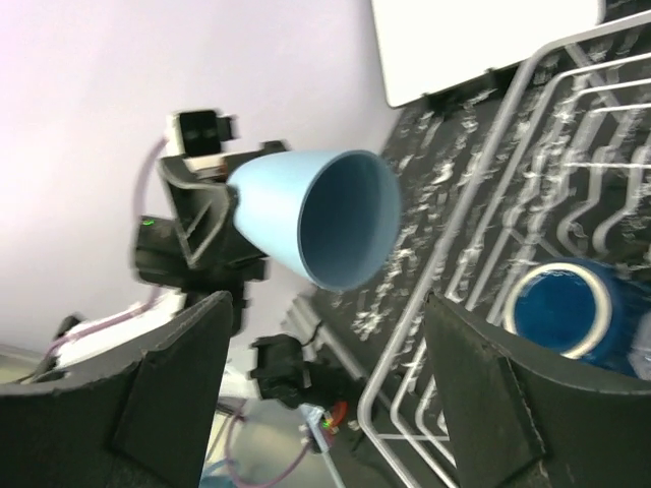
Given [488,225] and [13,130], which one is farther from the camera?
[13,130]

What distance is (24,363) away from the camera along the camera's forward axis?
72.0 cm

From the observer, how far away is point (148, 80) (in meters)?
0.685

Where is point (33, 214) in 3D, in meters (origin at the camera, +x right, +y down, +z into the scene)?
(-0.512, -0.059, 0.680)

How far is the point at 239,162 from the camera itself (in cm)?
35.1

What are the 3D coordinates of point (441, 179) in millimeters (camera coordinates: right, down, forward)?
(174, -107, 616)

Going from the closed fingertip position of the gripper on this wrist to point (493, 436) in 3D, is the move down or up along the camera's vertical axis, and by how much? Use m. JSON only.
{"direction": "down", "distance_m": 0.021}

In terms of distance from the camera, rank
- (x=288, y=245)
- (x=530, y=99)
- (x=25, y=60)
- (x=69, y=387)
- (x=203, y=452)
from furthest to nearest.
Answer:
(x=25, y=60)
(x=530, y=99)
(x=288, y=245)
(x=203, y=452)
(x=69, y=387)

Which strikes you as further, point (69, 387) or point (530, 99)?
point (530, 99)

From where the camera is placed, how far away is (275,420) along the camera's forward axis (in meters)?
0.751

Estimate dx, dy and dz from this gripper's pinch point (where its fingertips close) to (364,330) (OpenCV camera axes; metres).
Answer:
(0.057, 0.111, 0.482)

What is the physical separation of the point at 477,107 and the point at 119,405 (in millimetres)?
649

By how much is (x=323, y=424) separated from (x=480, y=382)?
1.937 ft

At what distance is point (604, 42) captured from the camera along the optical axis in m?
0.454

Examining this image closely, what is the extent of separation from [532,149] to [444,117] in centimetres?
22.5

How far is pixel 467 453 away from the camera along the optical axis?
0.330 ft

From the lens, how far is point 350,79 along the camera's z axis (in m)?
0.799

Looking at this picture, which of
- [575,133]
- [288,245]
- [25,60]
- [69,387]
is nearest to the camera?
[69,387]

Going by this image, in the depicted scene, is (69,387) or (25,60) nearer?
(69,387)

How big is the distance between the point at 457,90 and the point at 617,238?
387 millimetres

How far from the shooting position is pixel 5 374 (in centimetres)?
71.1

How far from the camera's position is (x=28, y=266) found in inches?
27.48

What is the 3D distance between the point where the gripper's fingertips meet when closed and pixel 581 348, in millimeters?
189

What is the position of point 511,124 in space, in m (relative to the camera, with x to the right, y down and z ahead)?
(0.245, -0.167, 0.533)

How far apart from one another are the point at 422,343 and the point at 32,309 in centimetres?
69.3

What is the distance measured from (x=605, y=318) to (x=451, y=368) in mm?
184

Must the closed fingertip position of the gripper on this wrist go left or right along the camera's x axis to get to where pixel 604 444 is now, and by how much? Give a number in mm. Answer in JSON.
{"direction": "right", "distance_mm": 39}
